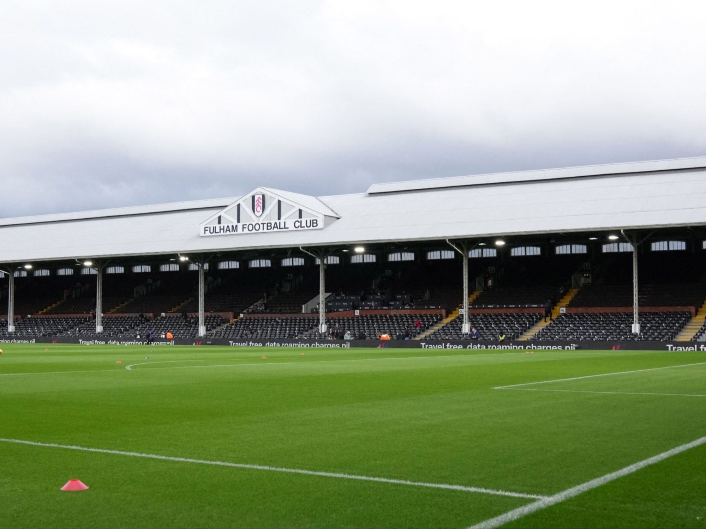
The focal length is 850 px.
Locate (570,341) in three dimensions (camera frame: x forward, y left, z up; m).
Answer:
(47.02, -11.87, -4.20)

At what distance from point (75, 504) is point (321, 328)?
167ft

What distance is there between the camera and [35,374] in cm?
2246

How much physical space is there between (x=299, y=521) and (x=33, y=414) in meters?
8.00

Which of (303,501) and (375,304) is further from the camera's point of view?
(375,304)

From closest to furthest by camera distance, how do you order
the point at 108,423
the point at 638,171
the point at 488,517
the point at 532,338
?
the point at 488,517
the point at 108,423
the point at 532,338
the point at 638,171

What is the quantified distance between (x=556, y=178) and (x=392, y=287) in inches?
616

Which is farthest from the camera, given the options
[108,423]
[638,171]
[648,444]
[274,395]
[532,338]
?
[638,171]

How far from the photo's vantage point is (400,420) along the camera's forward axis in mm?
12335

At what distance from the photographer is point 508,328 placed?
5277 cm

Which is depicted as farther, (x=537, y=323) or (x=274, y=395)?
(x=537, y=323)

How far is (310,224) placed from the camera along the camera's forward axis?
61237 mm

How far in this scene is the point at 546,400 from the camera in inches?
597

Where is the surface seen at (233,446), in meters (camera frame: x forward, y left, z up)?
(9.82, 1.39, -2.11)

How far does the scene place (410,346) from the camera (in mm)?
51148

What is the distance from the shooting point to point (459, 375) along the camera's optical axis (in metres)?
22.3

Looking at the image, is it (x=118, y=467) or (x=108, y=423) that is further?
(x=108, y=423)

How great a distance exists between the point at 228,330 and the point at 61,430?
52424 millimetres

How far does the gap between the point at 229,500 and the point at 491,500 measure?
2.13m

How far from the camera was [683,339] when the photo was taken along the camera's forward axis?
1846 inches

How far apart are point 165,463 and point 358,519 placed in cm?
297

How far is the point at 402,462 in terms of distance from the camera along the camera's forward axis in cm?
878

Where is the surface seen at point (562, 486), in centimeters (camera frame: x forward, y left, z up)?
(749, -182, -194)
